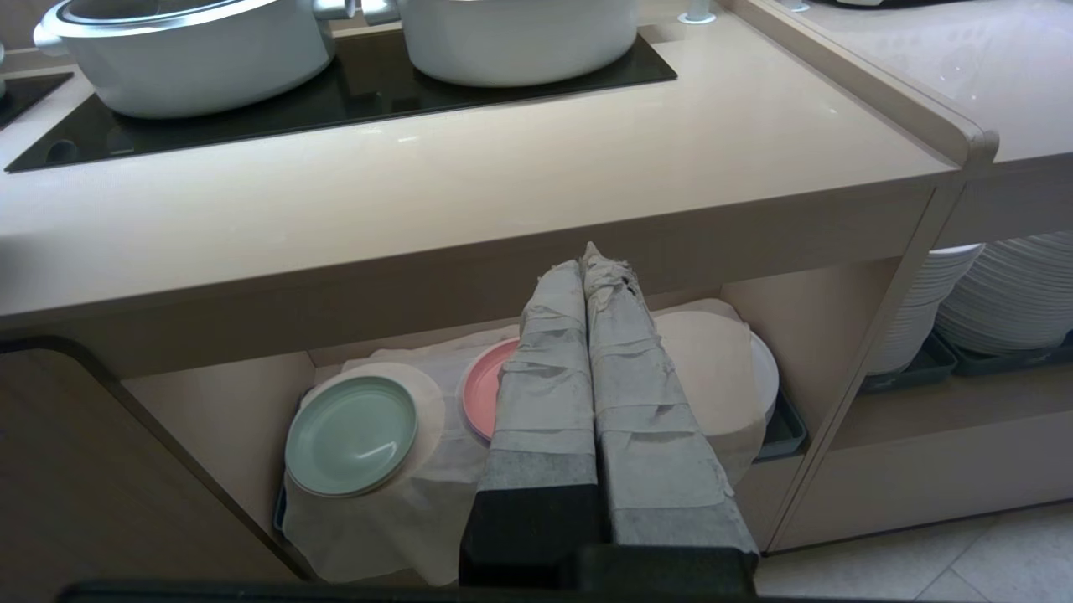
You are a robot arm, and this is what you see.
The width across the mint green plate near (352, 434) works out to 0.185 m.
